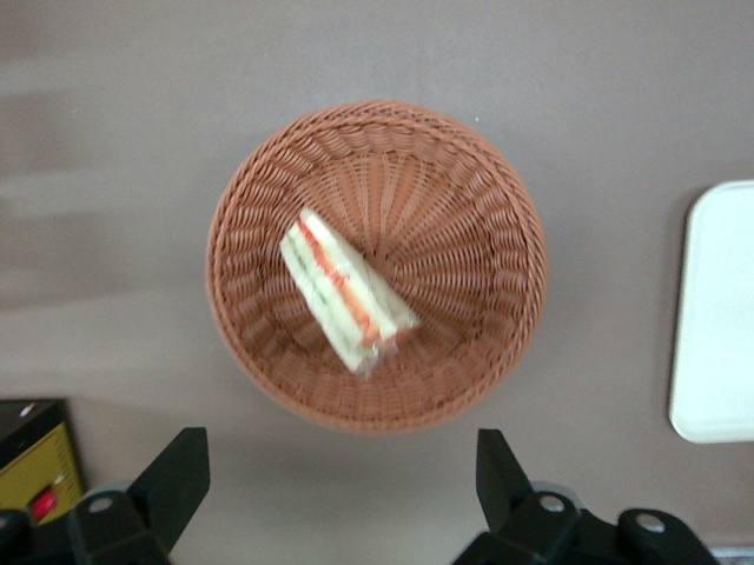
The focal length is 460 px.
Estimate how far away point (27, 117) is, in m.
0.417
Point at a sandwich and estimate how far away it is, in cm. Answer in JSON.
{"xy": [348, 288], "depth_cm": 35.1}
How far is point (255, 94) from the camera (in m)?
0.406
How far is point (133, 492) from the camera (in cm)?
11.3
